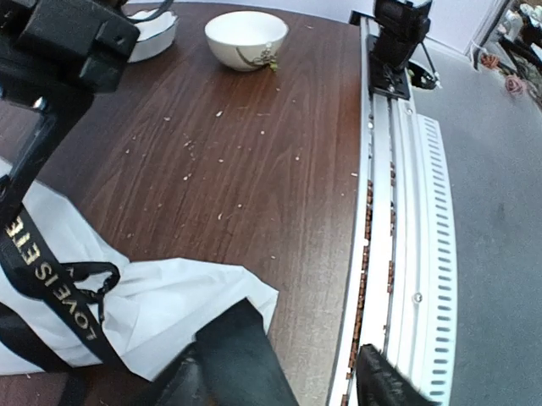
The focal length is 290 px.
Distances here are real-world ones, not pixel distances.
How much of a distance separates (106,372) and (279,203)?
0.24 m

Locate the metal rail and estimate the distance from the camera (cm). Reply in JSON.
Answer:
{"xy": [398, 211], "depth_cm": 30.1}

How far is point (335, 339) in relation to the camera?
235 mm

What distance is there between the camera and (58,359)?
6.09 inches

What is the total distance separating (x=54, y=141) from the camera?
98mm

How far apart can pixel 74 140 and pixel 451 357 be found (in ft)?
1.70

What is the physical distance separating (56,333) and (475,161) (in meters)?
0.53

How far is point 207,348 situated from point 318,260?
0.472ft

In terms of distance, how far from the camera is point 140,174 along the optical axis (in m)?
0.29

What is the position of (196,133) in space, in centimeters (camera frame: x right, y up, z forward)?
(-9.8, 9.4, 32.6)

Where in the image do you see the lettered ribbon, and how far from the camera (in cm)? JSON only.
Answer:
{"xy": [46, 270], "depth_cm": 11.0}

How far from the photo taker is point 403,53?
378mm

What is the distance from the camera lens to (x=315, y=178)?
311mm

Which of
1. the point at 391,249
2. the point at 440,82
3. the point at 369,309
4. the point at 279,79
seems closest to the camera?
the point at 369,309

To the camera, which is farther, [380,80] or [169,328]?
[380,80]

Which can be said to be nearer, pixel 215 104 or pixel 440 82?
pixel 215 104

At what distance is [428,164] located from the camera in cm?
33.8

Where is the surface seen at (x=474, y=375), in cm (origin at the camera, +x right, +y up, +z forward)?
(20.9, -17.5, 21.8)

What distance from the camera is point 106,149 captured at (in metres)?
0.31
